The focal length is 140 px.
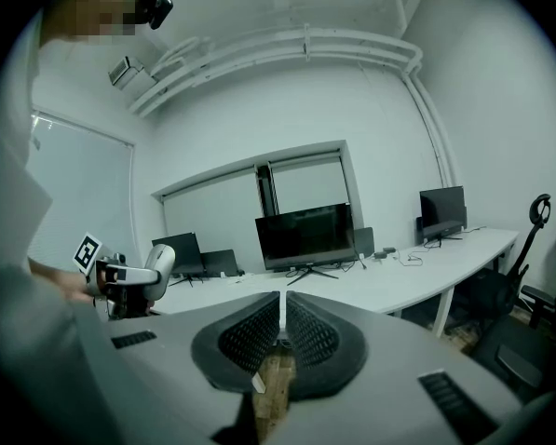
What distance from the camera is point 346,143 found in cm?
103.9

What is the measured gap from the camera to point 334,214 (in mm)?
826

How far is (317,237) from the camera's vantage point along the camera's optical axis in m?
0.861

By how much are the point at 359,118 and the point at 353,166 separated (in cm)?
50.1

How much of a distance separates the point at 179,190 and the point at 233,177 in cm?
72.8

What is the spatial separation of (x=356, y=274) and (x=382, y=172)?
88.1 centimetres

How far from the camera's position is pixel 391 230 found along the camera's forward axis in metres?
1.004

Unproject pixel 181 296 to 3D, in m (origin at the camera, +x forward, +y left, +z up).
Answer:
(0.880, 0.737, -0.551)

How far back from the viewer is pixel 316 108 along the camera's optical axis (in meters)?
1.066

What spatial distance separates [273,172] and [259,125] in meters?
0.464

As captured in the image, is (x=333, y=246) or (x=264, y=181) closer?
(x=333, y=246)

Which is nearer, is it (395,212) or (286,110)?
(395,212)

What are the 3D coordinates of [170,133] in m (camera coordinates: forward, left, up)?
(1.326, 1.299, 1.074)

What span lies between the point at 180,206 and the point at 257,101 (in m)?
1.398

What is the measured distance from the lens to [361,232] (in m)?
0.966

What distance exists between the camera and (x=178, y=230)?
148.9cm

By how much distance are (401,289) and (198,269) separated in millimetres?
1408

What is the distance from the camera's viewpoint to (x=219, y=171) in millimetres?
1310

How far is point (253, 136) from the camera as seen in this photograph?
116.0 cm

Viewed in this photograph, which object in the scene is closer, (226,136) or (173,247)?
(173,247)

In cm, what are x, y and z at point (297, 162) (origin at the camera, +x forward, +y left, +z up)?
(129.1, -18.3, 57.7)
